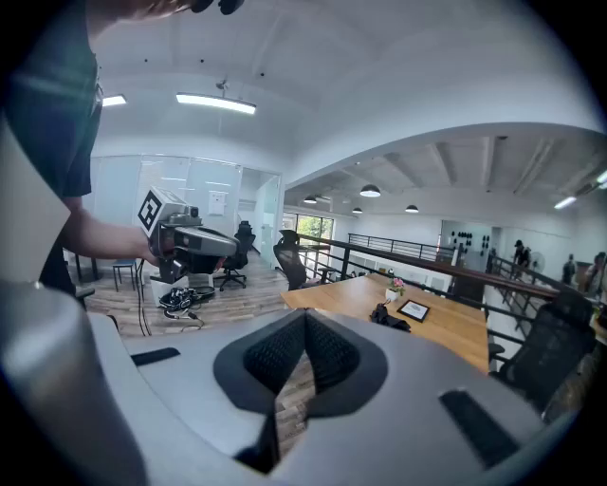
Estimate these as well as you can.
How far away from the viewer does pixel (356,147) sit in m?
about 1.59 m
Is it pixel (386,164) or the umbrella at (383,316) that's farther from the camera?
pixel (386,164)
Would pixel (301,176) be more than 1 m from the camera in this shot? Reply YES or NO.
YES
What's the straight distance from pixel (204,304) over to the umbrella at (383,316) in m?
about 2.11 m
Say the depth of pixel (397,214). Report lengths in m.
about 6.16 m
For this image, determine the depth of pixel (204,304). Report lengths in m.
about 1.62 m
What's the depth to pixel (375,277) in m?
about 1.21 m
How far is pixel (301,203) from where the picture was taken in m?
about 6.36 m
